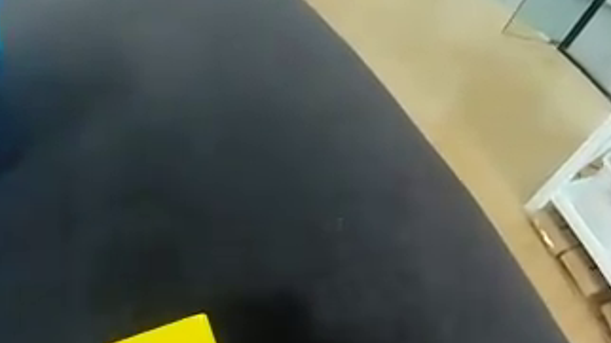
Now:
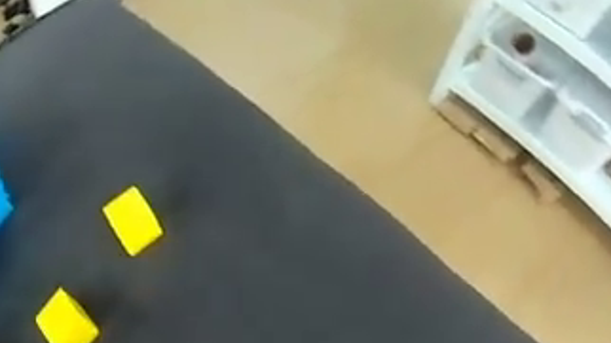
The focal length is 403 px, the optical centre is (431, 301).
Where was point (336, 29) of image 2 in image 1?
[445, 97]
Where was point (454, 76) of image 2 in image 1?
[558, 188]
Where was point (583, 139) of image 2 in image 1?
out of view
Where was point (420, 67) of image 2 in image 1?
[519, 165]
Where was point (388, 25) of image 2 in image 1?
[496, 110]
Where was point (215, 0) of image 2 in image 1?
[329, 22]
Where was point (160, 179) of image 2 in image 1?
[249, 266]
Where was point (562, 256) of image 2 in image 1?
out of view
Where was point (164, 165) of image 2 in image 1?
[264, 234]
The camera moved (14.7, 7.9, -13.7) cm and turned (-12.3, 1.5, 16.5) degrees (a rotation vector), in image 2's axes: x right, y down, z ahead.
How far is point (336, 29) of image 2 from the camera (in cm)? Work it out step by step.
In image 1: (445, 97)
Lens distortion: too large to triangulate
Estimated depth ≈ 140.9 cm
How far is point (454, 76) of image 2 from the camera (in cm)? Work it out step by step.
In image 1: (558, 188)
Lens distortion: too large to triangulate
Estimated depth ≈ 126.5 cm
